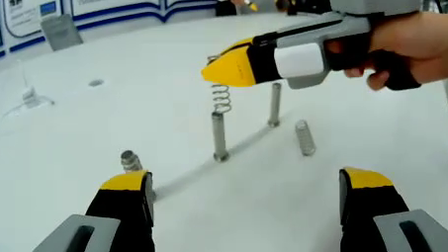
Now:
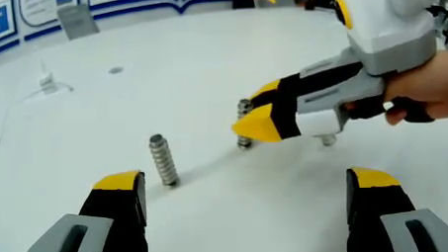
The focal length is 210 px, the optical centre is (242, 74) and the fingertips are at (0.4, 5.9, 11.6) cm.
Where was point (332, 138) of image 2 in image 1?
[311, 148]
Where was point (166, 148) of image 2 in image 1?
[138, 164]
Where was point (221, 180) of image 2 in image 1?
[202, 192]
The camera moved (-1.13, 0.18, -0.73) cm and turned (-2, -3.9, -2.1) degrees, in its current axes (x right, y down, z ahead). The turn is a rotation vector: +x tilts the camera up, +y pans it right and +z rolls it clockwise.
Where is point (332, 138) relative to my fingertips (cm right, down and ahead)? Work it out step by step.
In image 1: (311, 148)
Lens distortion: too large to triangulate
Depth by eye ≈ 22.0 cm
Right of the camera ≈ 10.5 cm
Down from the camera ≈ 7.5 cm
Offset = (right, down, depth) - fingertips = (10.5, 7.5, 22.0) - (0.4, 5.9, 11.6) = (10.1, 1.6, 10.4) cm
Is that point where the fingertips would close? no
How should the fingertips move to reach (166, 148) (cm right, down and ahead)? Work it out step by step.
In image 1: (138, 164)
Lens distortion: too large to triangulate
Depth by eye ≈ 15.3 cm
Right of the camera ≈ -6.1 cm
Down from the camera ≈ 5.9 cm
Offset = (right, down, depth) - fingertips = (-6.1, 5.9, 15.3) - (0.4, 5.9, 11.6) = (-6.5, 0.0, 3.7) cm
Is that point where the fingertips would close? no
